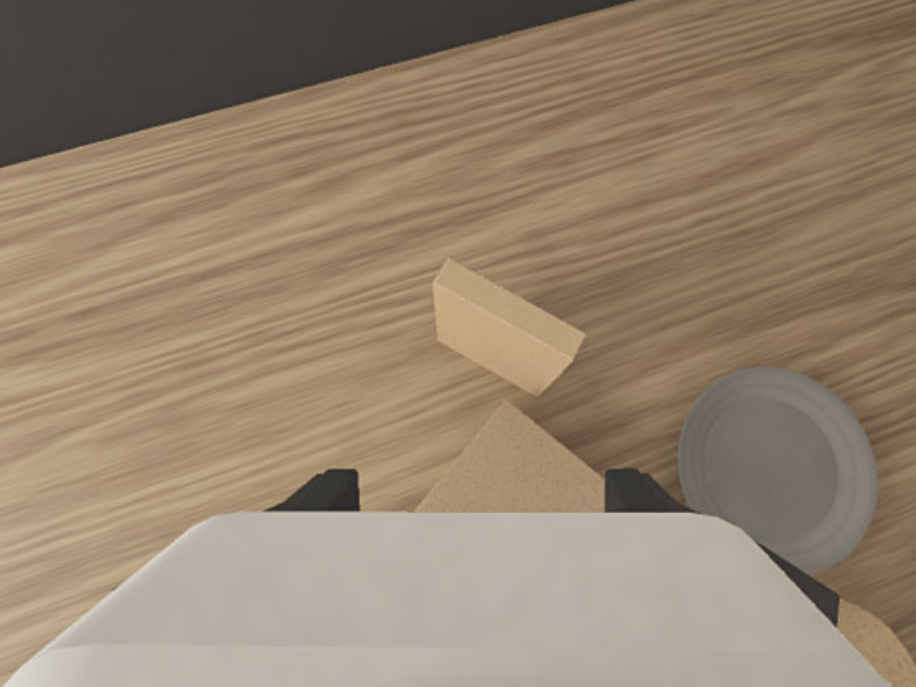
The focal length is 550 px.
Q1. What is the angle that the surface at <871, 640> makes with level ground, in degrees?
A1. 46

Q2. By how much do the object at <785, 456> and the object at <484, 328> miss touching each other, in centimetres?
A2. 11.9

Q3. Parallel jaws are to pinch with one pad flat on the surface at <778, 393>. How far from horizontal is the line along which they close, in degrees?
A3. 68

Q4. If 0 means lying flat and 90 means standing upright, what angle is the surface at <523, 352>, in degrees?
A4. 90

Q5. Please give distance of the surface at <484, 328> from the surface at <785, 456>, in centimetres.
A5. 29.8

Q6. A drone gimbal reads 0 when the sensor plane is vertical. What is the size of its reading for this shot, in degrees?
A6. 75

